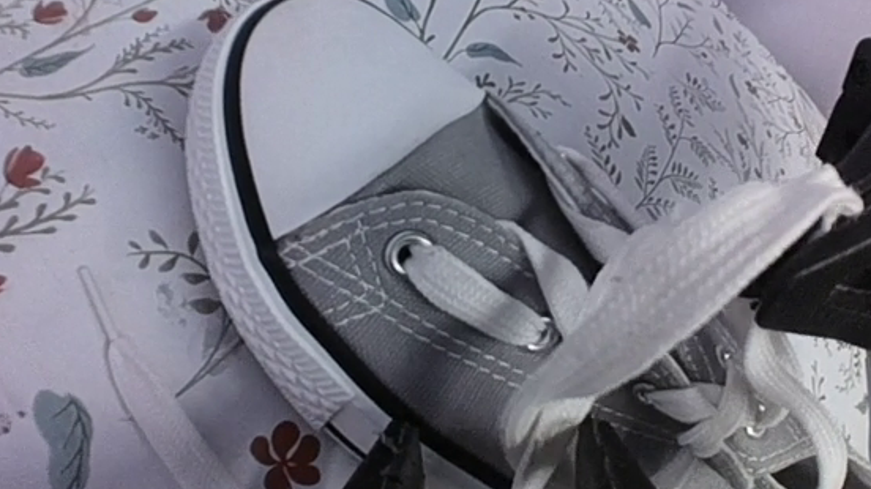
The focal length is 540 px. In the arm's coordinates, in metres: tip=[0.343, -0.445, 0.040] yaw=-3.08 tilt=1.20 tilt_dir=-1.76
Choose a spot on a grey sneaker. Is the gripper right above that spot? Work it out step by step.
Grey sneaker: at (437, 272)
Where the gripper would land: (499, 443)
Gap right in the picture ≈ -0.017 m
Gap up in the picture ≈ 0.030 m
Picture right, in the arm's axes = (cos(yaw), sin(yaw)) = (cos(-3.08), sin(-3.08)) = (-0.998, -0.062)
Picture up, in the arm's axes = (-sin(yaw), cos(yaw)) = (0.062, -0.998)
Move = gap right · picture right + gap up · picture up = -0.017 · (-0.998, -0.062) + 0.030 · (0.062, -0.998) = (0.019, -0.029) m
New position = tip + move = (0.343, -0.445) + (0.019, -0.029) = (0.362, -0.474) m
Distance to move = √(0.019² + (-0.029)²) = 0.035 m
Lined up (within 0.02 m)? 0.035 ≥ 0.02, so no
